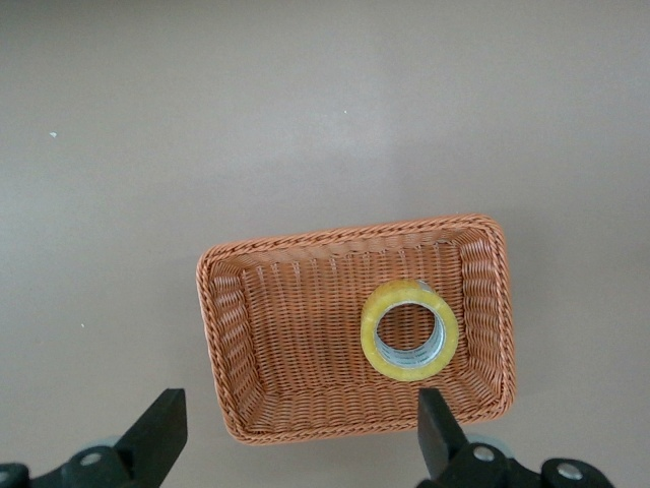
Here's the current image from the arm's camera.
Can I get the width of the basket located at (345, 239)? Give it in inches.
9.5 in
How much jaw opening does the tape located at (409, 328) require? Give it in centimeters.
10.9 cm
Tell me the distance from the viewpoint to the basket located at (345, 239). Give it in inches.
17.0 in
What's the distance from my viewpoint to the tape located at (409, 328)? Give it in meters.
0.504 m
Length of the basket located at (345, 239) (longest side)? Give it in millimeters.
345 mm
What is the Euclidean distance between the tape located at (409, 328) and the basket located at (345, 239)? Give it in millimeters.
159 mm
